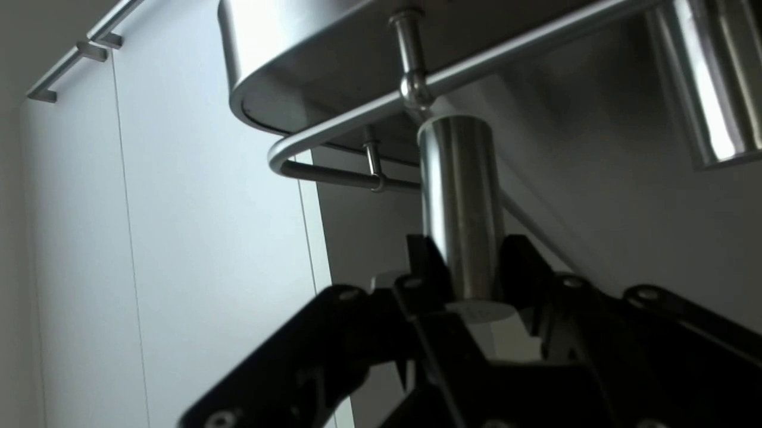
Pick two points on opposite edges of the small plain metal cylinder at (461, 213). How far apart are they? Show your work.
Actual size ≈ 7.7 cm
Edges: (450, 115), (473, 321)
Apparent size = √((473 - 450)² + (321 - 115)²) = 207 px
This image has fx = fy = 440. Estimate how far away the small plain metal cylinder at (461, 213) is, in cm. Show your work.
Distance = focal length × actual size / apparent size = 440 × 7.7 / 207 = 16.4 cm
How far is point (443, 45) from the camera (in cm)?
19.5
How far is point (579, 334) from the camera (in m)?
0.096
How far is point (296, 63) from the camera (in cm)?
19.1
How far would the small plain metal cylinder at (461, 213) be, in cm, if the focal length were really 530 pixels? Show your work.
Distance = focal length × actual size / apparent size = 530 × 7.7 / 207 = 19.7 cm
